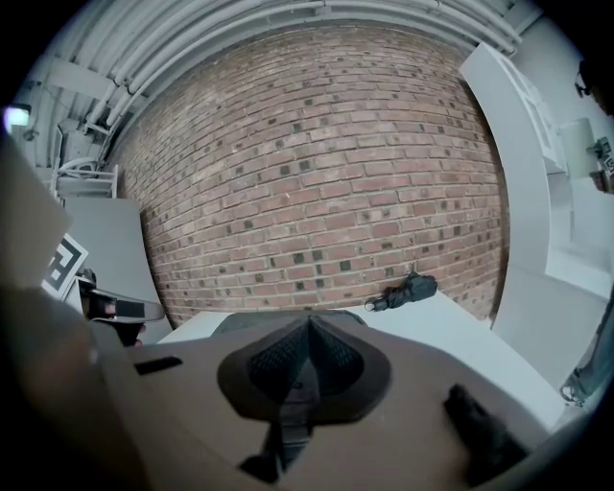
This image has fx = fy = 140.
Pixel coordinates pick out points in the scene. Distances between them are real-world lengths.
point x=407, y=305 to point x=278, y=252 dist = 21 in
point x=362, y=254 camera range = 21 in
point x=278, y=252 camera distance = 23 in
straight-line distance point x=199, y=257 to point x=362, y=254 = 30 in
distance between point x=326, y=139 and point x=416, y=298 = 28 in
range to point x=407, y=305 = 18 in
